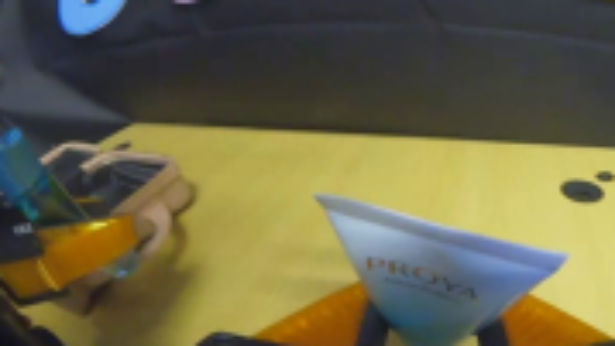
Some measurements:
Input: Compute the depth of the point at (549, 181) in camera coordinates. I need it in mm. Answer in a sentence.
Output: The depth of the point at (549, 181) is 281 millimetres.
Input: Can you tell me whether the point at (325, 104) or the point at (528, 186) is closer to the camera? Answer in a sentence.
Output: Between the point at (325, 104) and the point at (528, 186), the one more in the foreground is the point at (528, 186).
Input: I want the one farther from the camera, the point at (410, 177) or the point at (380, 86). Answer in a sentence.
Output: Of the point at (410, 177) and the point at (380, 86), the one sitting further away is the point at (380, 86).
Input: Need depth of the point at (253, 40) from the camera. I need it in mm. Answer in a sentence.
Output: Measured from the camera, the point at (253, 40) is 419 millimetres away.
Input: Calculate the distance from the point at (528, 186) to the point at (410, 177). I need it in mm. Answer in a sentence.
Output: The point at (410, 177) lies at a distance from the point at (528, 186) of about 135 millimetres.
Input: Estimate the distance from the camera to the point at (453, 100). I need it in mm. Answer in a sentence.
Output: The point at (453, 100) lies at roughly 373 millimetres from the camera.
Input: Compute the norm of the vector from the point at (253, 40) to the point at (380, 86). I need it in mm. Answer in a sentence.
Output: Measured point to point, the point at (253, 40) and the point at (380, 86) are 206 millimetres apart.
